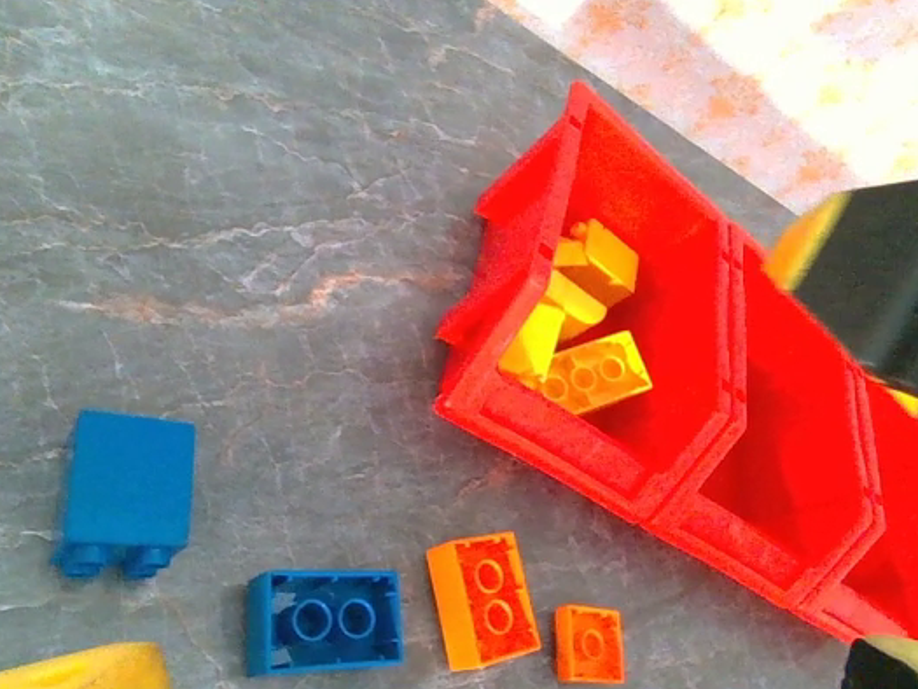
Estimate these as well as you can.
Q: Suppose the camera were aimed squarely at the orange brick located at (485, 605). Which way, left or right, should it pan to center the blue brick located at (333, 619)?
A: left
Q: For a viewer looking at a mirror reflection of this photo, which item sits on the right-hand side, the blue brick located at (333, 619) or the orange brick located at (485, 605)?
A: the blue brick
